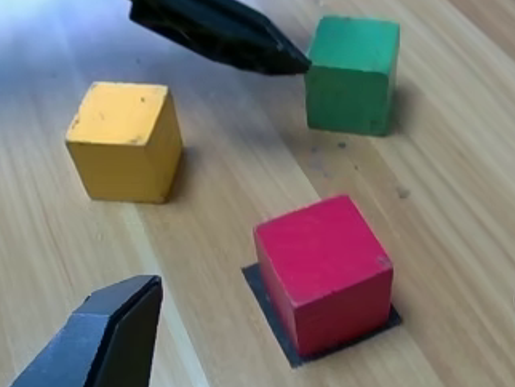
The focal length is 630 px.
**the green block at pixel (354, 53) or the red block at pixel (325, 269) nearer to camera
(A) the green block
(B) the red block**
B

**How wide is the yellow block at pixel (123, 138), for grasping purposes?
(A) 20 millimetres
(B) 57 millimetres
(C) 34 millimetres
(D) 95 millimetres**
B

